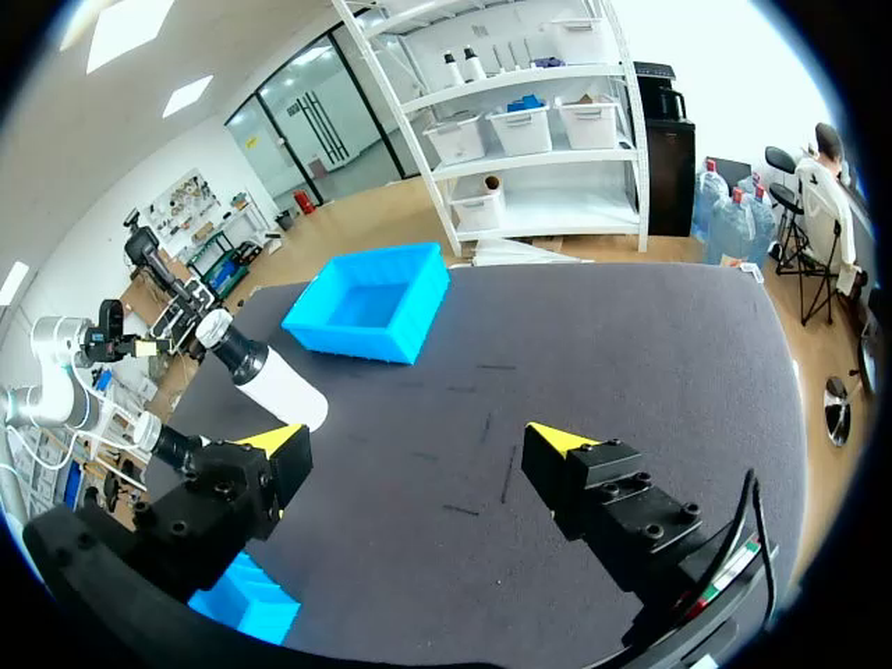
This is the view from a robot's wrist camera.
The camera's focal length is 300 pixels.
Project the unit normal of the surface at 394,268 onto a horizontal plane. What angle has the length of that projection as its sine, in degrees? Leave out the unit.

84

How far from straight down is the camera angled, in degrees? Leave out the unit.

44

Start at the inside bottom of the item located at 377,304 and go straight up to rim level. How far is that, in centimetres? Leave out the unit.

7

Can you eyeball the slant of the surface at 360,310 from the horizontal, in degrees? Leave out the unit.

2

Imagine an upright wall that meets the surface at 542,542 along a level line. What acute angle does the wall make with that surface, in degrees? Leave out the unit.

90

